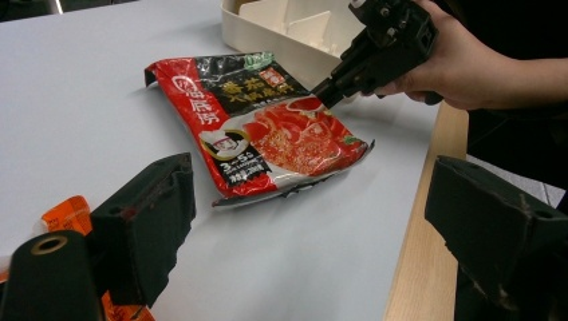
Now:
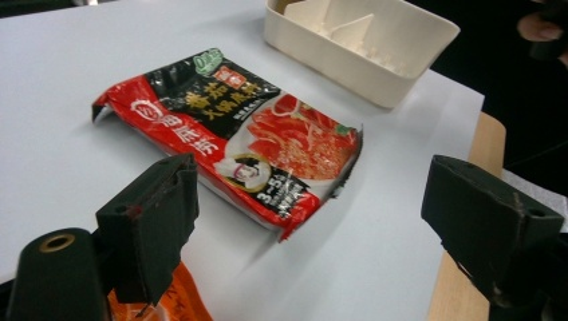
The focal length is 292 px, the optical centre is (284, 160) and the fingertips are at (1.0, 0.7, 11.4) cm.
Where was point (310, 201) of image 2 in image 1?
[264, 182]
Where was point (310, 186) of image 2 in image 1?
[271, 171]
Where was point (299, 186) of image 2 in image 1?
[260, 167]
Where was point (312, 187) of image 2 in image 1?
[273, 173]
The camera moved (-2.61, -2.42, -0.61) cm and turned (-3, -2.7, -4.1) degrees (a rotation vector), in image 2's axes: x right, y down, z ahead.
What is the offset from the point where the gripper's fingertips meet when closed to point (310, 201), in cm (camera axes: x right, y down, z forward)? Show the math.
Match in image 1: (264, 182)
Lens distortion: small
Without the rotation = (264, 182) rotated by (3, 2.7, 4.1) degrees = (277, 166)
Parallax in y = 166 − 201 = -35 px
Pixels from centre = 166 − 160 = 6 px
Depth = (focal length × move down − pixels from centre × move ahead) / parallax = (292 × (-2.42) − 6 × (-0.61)) / (-35) = (-706.64 − (-3.66)) / (-35) = -702.98 / (-35) = 20.1 cm
Right of the camera = (x − centre x) × depth / focal length = (310 − 284) × 20.1 / 292 = 1.8 cm
Down from the camera = (y − centre y) × depth / focal length = (201 − 160) × 20.1 / 292 = 2.8 cm
From the fingertips = (right, down, depth) − fingertips = (1.8, 2.8, 20.1) − (1.0, 0.7, 11.4) = (0.8, 2.1, 8.7) cm
Would the fingertips close on that exact spot? no
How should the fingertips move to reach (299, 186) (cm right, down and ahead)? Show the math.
Match in image 1: (260, 167)
Lens distortion: small
Without the rotation = (260, 167) rotated by (3, 2.7, 4.1) degrees = (274, 150)
Parallax in y = 150 − 186 = -36 px
Pixels from centre = 150 − 160 = -10 px
Depth = (focal length × move down − pixels from centre × move ahead) / parallax = (292 × (-2.42) − (-10) × (-0.61)) / (-36) = (-706.64 − 6.1) / (-36) = -712.74 / (-36) = 19.8 cm
Right of the camera = (x − centre x) × depth / focal length = (299 − 284) × 19.8 / 292 = 1.0 cm
Down from the camera = (y − centre y) × depth / focal length = (186 − 160) × 19.8 / 292 = 1.8 cm
From the fingertips = (right, down, depth) − fingertips = (1.0, 1.8, 19.8) − (1.0, 0.7, 11.4) = (0.0, 1.1, 8.4) cm
Would the fingertips close on that exact spot? no
